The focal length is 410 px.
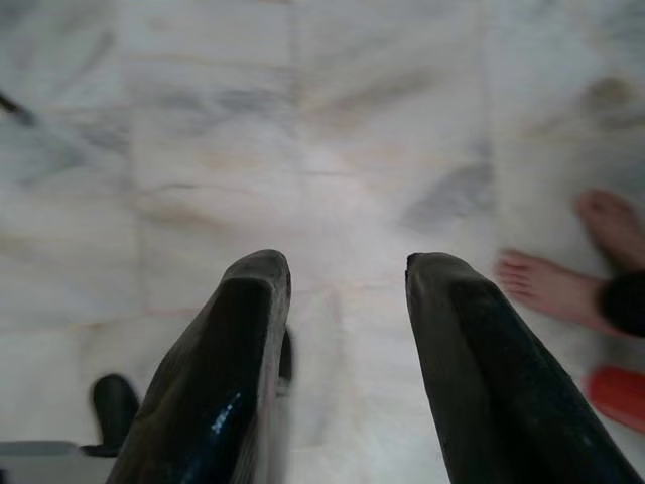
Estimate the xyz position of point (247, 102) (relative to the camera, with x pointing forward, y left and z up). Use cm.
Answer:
(68.6, 12.3, 23.0)

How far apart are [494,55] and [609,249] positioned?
426 mm

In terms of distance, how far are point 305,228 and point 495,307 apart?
0.595 meters

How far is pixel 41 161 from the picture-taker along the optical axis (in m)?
0.724

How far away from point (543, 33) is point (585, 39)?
0.275ft

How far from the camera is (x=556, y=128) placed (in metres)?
0.773

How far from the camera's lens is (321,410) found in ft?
2.065

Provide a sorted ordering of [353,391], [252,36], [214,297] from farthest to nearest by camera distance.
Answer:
[252,36] > [353,391] > [214,297]

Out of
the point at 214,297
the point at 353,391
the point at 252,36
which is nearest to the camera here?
the point at 214,297

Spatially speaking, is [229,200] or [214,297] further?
[229,200]

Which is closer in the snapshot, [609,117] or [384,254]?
[384,254]

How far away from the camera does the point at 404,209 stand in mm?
661

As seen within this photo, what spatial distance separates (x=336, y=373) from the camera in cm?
63.6

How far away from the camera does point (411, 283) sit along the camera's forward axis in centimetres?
9.5

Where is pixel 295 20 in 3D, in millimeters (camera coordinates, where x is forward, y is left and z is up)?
(714, 43, 384)

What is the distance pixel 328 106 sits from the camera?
26.93 inches

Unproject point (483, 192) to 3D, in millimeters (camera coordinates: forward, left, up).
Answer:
(709, -287, 80)

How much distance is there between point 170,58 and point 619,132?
2.843 feet

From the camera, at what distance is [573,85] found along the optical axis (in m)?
0.780

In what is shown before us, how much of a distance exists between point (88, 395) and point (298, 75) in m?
0.627

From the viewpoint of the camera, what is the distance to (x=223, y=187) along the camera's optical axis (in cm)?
66.7

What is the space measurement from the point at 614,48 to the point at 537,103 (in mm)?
192

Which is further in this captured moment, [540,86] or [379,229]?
[540,86]
